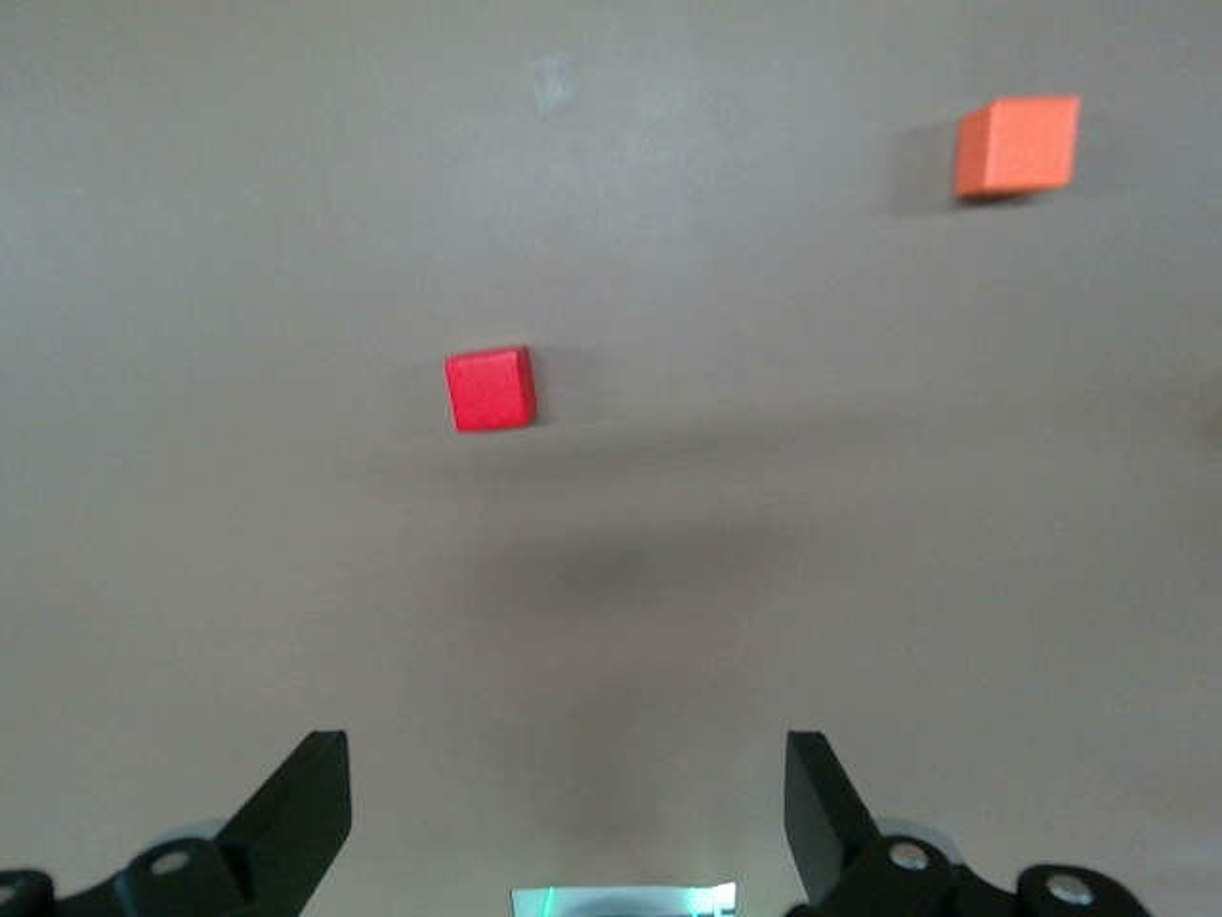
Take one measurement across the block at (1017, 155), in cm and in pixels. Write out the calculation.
Actual span: about 5.4 cm
Opposite edges: (1017, 98), (1017, 193)
Span in pixels = 193 - 98 = 95 px
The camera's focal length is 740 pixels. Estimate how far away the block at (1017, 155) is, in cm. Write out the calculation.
Distance = focal length * actual span / span in pixels = 740 * 5.4 / 95 = 42.1 cm
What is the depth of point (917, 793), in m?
0.597
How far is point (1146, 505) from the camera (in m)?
0.532
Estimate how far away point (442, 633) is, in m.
0.576
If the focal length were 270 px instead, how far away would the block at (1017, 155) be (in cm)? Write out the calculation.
Distance = focal length * actual span / span in pixels = 270 * 5.4 / 95 = 15.3 cm
